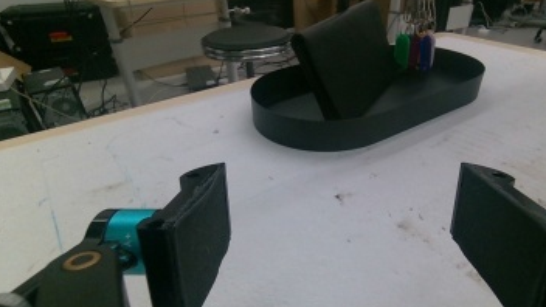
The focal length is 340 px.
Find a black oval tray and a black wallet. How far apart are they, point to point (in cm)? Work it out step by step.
Black oval tray: pixel (355, 135), depth ≈ 29.7 cm
Black wallet: pixel (348, 61), depth ≈ 34.4 cm
Difference across the image ≈ 8.3 cm
Depth difference = 34.4 - 29.7 = 4.7 cm
Distance = sqrt(difference across the image^2 + depth difference^2) = sqrt(8.3^2 + 4.7^2) = 9.5 cm
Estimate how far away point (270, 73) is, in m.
0.381
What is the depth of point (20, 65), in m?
2.028
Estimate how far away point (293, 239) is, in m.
0.216
